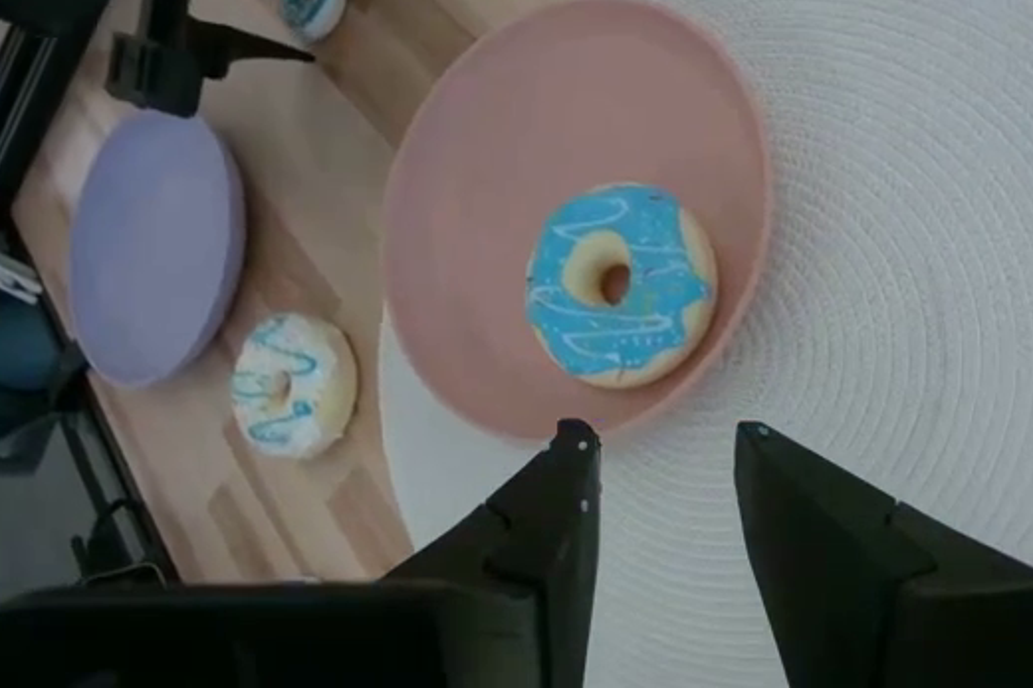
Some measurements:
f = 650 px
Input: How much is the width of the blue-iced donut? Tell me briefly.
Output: It's about 7.8 cm across.
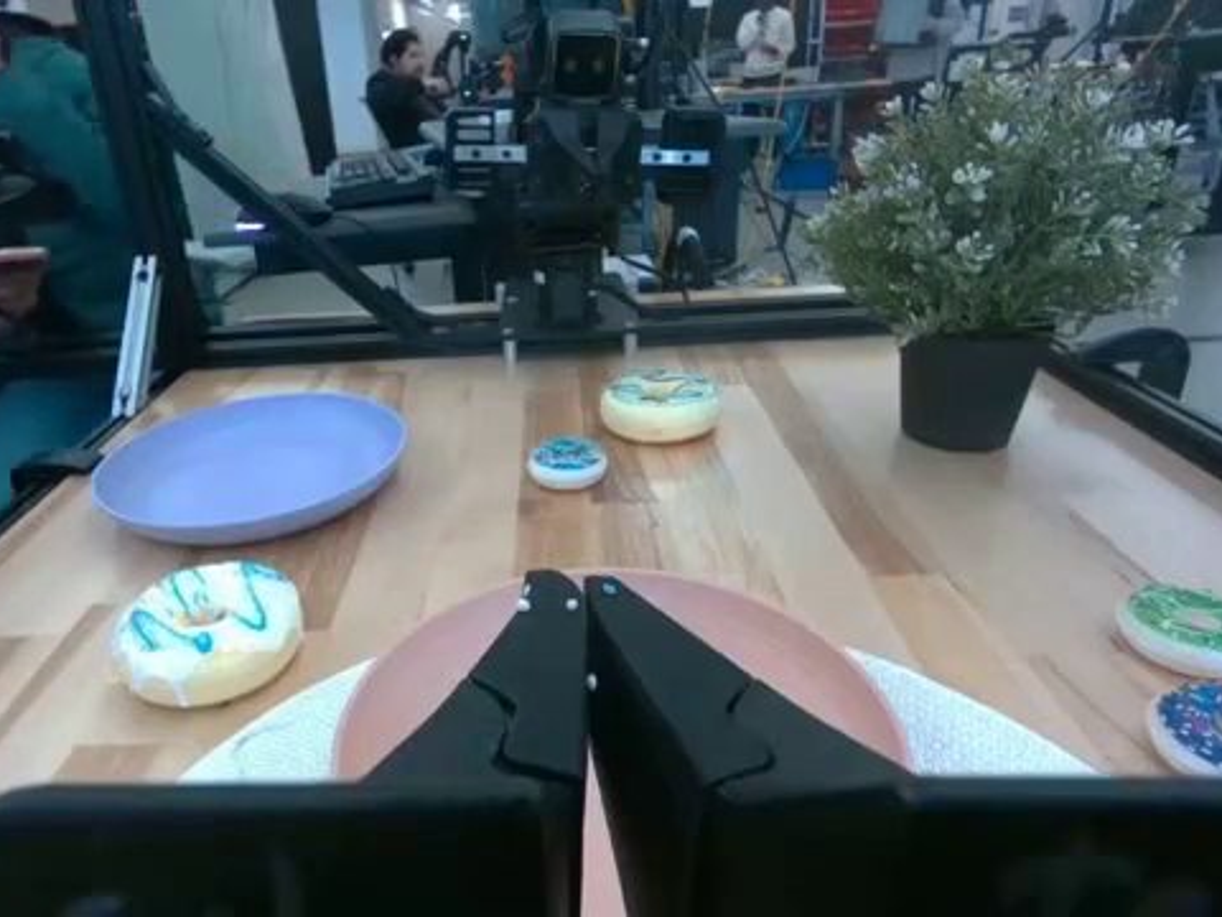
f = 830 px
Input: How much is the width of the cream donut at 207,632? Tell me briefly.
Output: It's about 7.8 cm across.
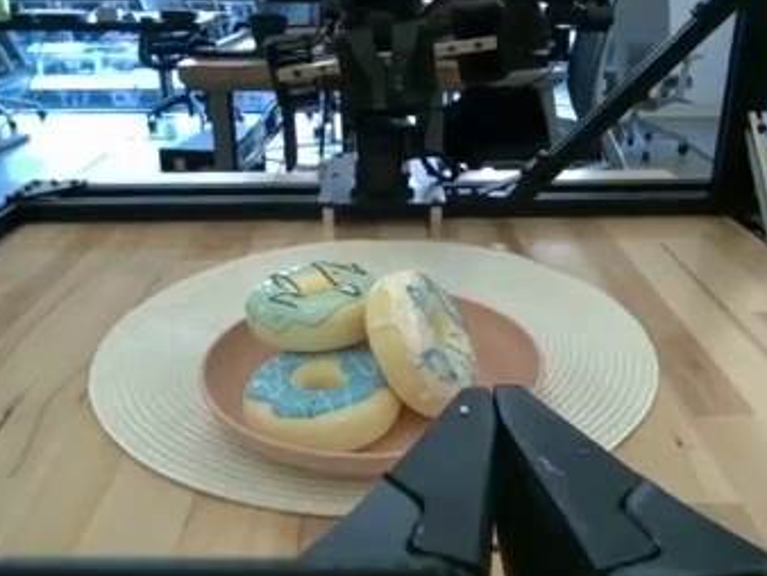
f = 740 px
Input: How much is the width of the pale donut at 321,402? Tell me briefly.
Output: It's about 7.7 cm across.
